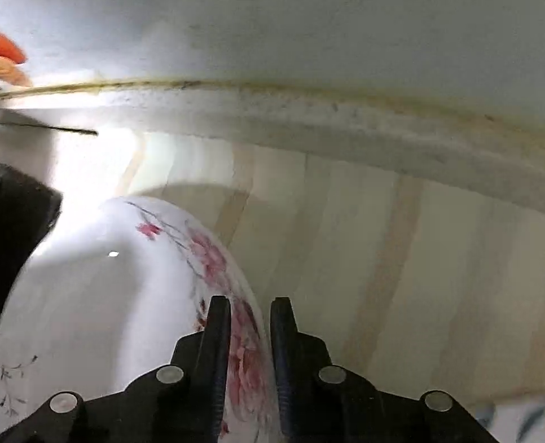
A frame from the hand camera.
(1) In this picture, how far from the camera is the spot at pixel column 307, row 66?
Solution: 12 centimeters
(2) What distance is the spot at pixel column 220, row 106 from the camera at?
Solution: 15 centimeters
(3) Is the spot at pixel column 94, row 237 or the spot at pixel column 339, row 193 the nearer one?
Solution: The spot at pixel column 339, row 193
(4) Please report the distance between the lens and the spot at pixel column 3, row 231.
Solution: 24 centimeters
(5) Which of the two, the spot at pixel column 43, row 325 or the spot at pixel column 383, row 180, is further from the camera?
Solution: The spot at pixel column 43, row 325
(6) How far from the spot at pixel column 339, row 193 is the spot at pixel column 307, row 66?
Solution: 5 centimeters
